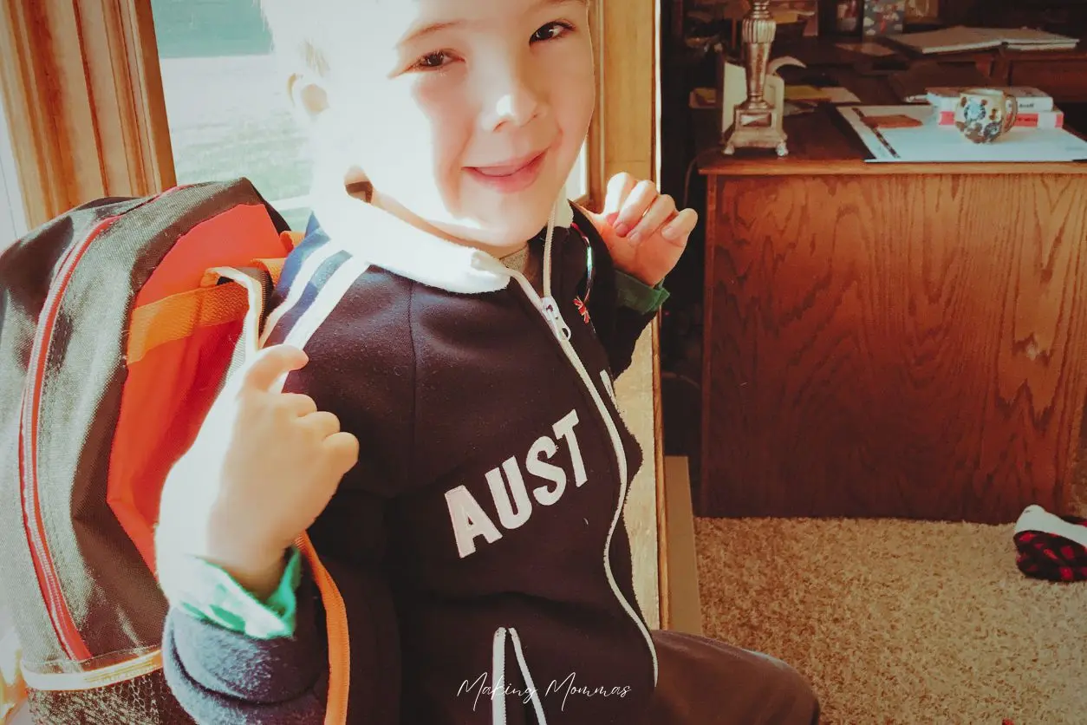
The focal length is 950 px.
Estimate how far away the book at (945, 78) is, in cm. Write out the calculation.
Edges: (891, 88), (980, 71)
Real size ≈ 21.1 cm
Size in the image = √((980 - 891)² + (88 - 71)²) = 91 px
Distance from the camera = focal length × real size / size in the image = 950 × 21.1 / 91 = 220.3 cm
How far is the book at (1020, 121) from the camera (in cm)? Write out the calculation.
Edges: (936, 118), (1064, 118)
Real size ≈ 23.3 cm
Size in the image = 1064 - 936 = 128 px
Distance from the camera = focal length × real size / size in the image = 950 × 23.3 / 128 = 172.9 cm
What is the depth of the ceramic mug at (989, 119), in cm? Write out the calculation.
Edges: (954, 114), (1017, 114)
Real size ≈ 10.7 cm
Size in the image = 1017 - 954 = 63 px
Distance from the camera = focal length × real size / size in the image = 950 × 10.7 / 63 = 161.3 cm
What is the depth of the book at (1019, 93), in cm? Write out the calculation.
Edges: (925, 99), (1053, 99)
Real size ≈ 23.6 cm
Size in the image = 1053 - 925 = 128 px
Distance from the camera = focal length × real size / size in the image = 950 × 23.6 / 128 = 175.2 cm
